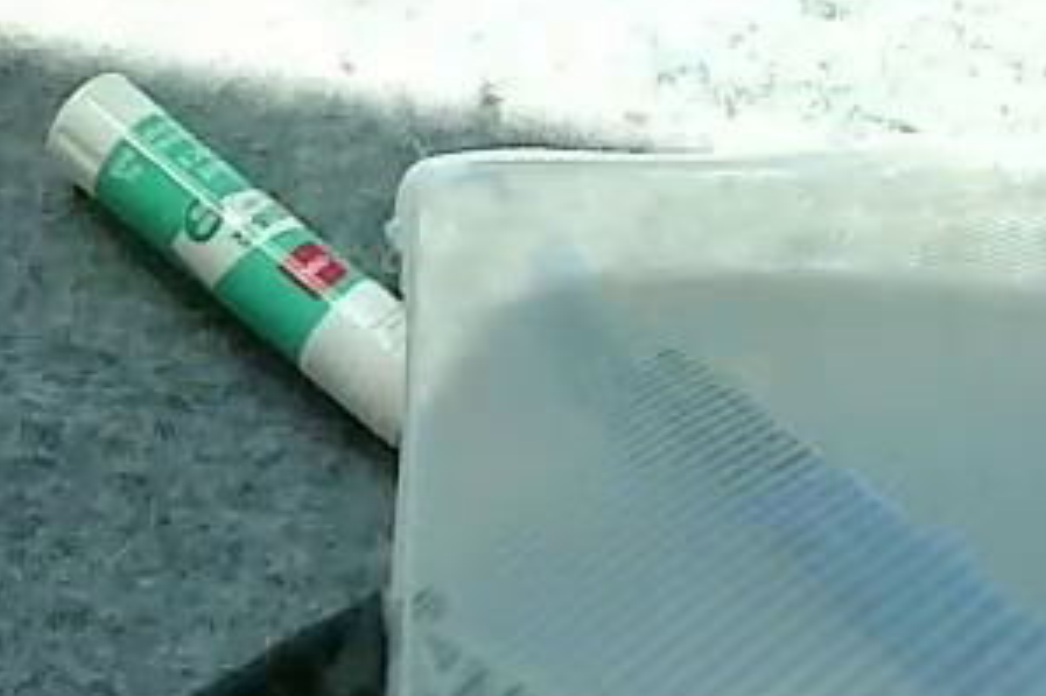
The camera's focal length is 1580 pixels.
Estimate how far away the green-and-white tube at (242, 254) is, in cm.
26.8
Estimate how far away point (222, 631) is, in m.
0.267
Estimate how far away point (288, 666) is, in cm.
12.9
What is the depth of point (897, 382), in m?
0.211
